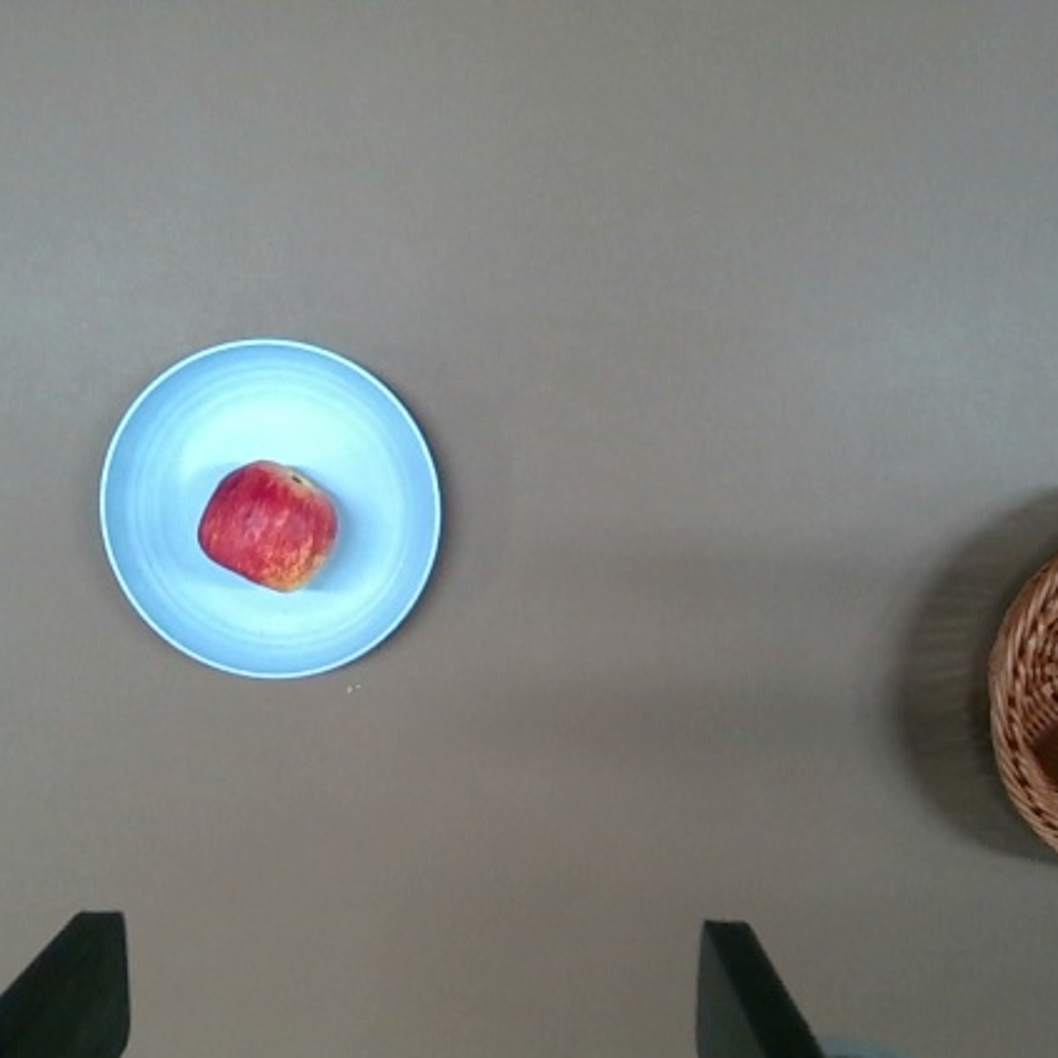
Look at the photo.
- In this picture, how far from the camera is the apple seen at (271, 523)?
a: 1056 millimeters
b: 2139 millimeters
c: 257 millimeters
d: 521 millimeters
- d
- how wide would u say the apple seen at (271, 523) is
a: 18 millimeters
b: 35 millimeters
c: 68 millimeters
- c
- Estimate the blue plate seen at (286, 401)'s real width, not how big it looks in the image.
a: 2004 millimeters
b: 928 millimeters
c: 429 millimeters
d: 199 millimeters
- d
